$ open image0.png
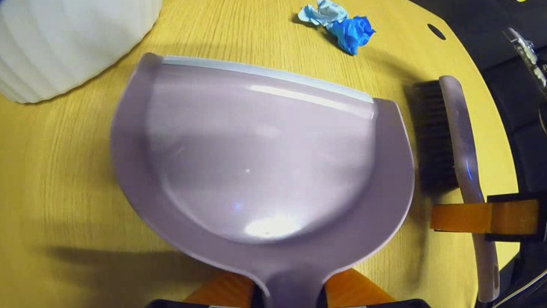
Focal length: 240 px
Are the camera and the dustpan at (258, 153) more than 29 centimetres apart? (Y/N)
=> N.
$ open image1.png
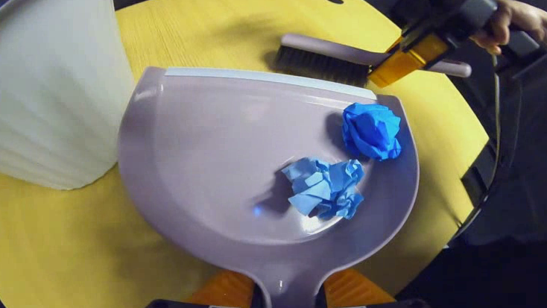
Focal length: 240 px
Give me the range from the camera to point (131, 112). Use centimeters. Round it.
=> 14 centimetres.
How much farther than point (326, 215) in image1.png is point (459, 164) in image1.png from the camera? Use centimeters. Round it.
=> 15 centimetres.
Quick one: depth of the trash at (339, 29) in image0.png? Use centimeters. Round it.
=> 21 centimetres.
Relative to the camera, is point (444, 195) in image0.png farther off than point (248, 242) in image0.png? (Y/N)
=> Y.
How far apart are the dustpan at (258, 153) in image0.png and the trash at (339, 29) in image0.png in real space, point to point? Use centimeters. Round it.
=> 17 centimetres.
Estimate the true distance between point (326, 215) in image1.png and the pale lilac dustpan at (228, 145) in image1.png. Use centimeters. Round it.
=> 8 centimetres.
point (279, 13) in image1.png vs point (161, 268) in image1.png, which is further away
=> Point (279, 13) in image1.png.
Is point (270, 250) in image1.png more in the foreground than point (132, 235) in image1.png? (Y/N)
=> Y.
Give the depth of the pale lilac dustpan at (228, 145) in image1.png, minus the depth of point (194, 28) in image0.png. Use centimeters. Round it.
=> -3 centimetres.
